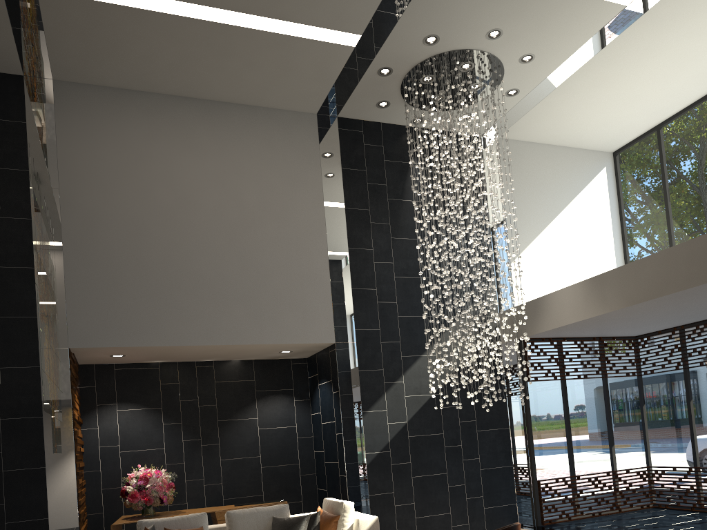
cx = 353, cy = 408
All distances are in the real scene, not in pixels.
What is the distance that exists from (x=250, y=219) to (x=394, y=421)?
326cm

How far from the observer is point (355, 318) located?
26.4 feet

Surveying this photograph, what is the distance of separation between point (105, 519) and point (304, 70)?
6.20 m

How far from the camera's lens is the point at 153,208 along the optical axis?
7183mm

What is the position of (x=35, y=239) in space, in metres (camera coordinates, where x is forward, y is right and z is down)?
(6.68, -3.57, -1.90)

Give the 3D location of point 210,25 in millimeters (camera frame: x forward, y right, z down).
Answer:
(6215, -1495, -3997)

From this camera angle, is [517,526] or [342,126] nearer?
[517,526]

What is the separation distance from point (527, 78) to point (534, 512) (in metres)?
5.93

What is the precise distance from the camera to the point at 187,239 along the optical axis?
7.30 metres

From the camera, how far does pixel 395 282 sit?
327 inches

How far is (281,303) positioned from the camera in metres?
7.67

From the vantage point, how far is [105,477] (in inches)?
313

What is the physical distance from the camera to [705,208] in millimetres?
8544

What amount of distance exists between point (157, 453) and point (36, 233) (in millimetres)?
3122

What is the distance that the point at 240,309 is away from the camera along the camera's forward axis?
24.5 feet

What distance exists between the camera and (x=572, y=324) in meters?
8.01

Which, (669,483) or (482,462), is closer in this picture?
(482,462)

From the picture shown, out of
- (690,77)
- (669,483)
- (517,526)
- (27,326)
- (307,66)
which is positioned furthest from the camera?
(669,483)

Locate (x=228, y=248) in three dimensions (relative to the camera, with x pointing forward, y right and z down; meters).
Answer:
(7.48, -1.57, -2.00)

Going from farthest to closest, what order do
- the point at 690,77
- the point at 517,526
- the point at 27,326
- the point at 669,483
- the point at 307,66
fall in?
the point at 669,483, the point at 690,77, the point at 307,66, the point at 27,326, the point at 517,526

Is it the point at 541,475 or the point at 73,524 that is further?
the point at 541,475

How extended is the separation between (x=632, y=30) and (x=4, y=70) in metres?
7.13

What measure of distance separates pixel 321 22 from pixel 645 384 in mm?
7133
